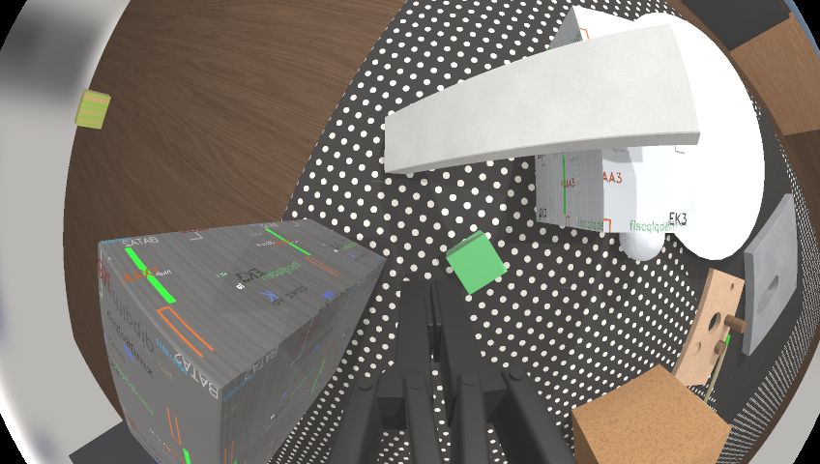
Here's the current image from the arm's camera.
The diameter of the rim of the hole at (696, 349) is 0.7 in.
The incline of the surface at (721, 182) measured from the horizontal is 0 degrees.
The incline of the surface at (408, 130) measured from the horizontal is 45 degrees.
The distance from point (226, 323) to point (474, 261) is 5.7 in.
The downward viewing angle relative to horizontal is 81 degrees.
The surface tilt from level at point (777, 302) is 0 degrees.
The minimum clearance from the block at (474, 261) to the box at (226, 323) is 1.8 in.
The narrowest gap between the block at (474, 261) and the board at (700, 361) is 9.6 in.
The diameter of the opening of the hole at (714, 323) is 1.0 in.
